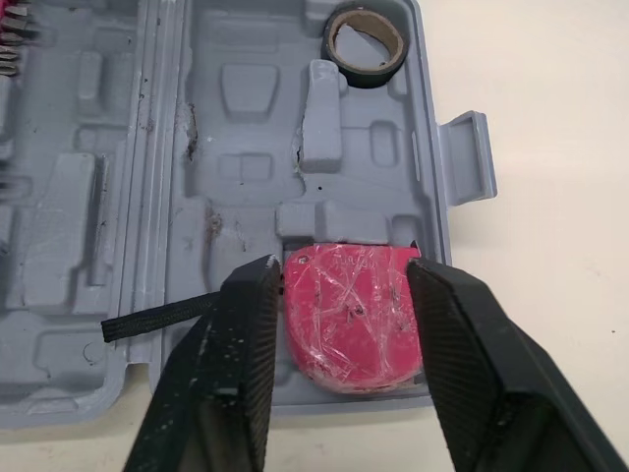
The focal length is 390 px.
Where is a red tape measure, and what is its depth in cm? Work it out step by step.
Position in the image: (349, 315)
Endpoints: (351, 243), (353, 392)
Size in the image = sqrt((353 - 351)**2 + (392 - 243)**2) = 149 px
True size ~ 5.7 cm
Distance = focal length * true size / size in the image = 390 * 5.7 / 149 = 14.9 cm
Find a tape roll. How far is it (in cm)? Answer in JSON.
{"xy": [364, 40], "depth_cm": 20.0}
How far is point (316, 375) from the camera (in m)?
0.138
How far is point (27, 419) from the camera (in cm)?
12.9
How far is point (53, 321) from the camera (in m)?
0.146
